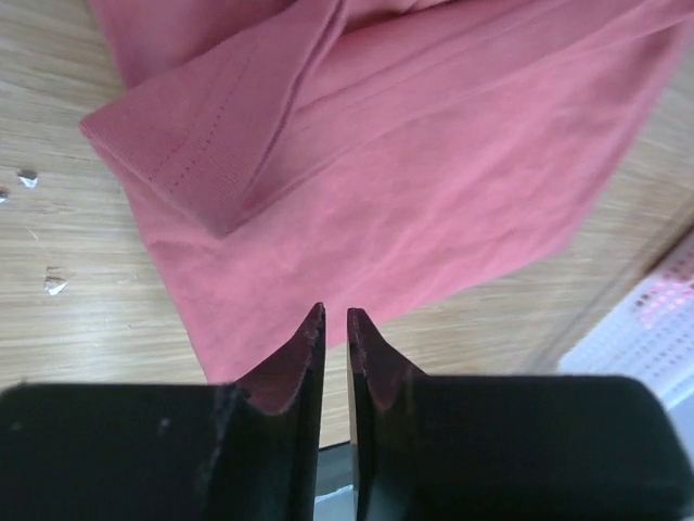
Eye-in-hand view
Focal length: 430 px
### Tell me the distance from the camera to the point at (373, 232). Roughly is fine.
20 centimeters

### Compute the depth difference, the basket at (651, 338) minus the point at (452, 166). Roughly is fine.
38 centimeters

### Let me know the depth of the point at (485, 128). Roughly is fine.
19 centimeters

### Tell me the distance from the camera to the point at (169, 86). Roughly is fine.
12 centimeters

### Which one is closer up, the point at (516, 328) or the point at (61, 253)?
the point at (61, 253)

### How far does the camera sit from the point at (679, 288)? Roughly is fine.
46 centimeters

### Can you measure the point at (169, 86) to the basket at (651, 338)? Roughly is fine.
67 centimeters

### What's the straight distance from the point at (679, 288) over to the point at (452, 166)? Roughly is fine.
42 centimeters

